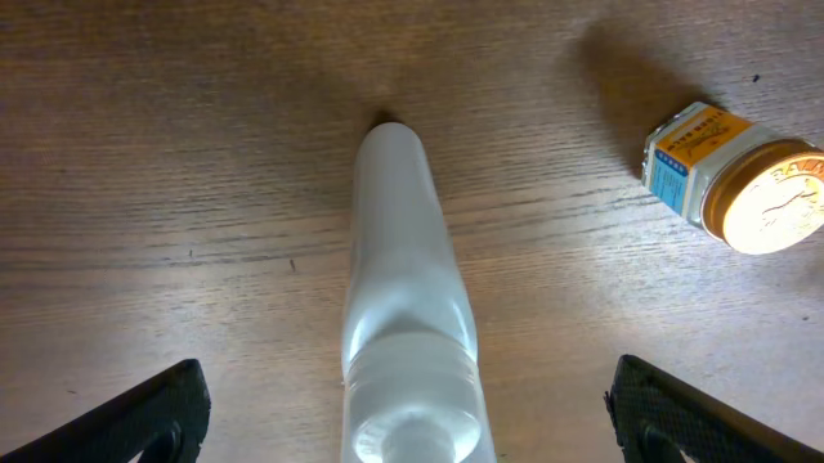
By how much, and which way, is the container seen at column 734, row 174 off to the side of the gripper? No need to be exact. Right 0.11 m
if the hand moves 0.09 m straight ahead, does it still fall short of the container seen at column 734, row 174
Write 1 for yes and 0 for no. 0
